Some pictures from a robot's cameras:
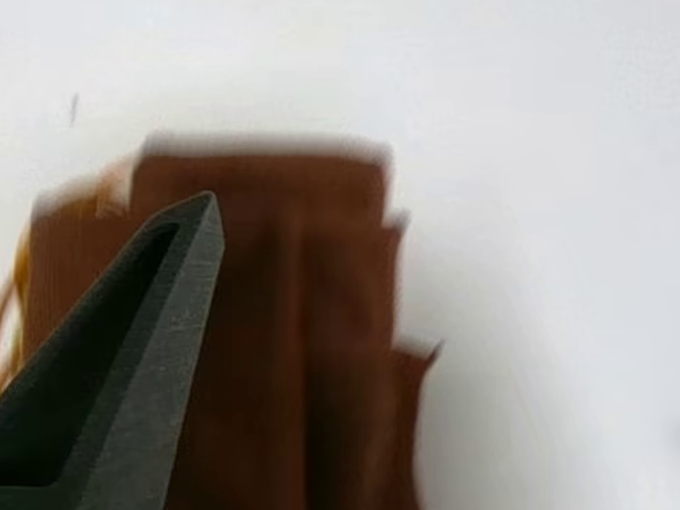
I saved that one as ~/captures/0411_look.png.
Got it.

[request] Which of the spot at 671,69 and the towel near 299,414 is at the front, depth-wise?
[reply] the towel near 299,414
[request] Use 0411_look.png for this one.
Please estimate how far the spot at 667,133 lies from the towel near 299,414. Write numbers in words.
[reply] thirty-one centimetres
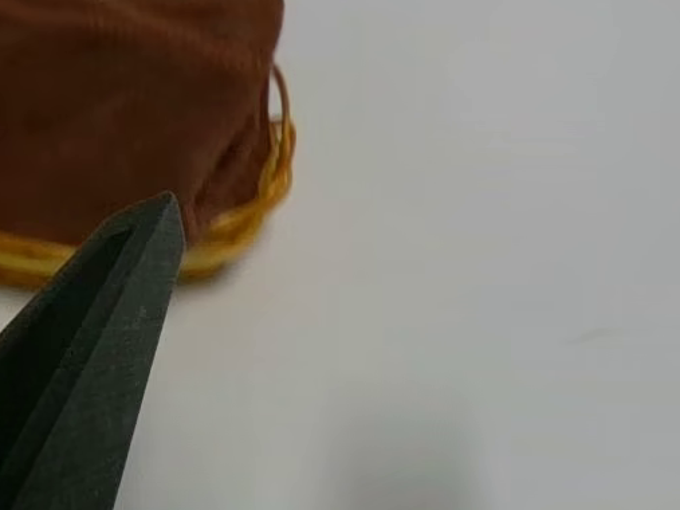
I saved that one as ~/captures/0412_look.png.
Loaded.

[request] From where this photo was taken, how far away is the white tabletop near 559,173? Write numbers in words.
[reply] thirty-five centimetres
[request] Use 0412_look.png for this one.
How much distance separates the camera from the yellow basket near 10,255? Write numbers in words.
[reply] twenty-six centimetres
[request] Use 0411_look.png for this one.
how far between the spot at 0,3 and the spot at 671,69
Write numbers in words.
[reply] thirty-five centimetres
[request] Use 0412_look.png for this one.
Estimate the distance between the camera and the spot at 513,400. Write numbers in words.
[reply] twenty-eight centimetres
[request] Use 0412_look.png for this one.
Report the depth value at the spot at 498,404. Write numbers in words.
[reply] twenty-eight centimetres
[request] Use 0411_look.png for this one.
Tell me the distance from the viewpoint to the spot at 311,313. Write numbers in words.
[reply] twenty-six centimetres
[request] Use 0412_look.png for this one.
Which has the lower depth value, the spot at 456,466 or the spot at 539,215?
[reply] the spot at 456,466
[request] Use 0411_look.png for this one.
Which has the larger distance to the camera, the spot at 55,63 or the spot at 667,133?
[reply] the spot at 667,133
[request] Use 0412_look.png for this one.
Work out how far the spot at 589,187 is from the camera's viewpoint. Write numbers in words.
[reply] thirty-four centimetres
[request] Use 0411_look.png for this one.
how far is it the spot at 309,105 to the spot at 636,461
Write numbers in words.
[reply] twenty-one centimetres
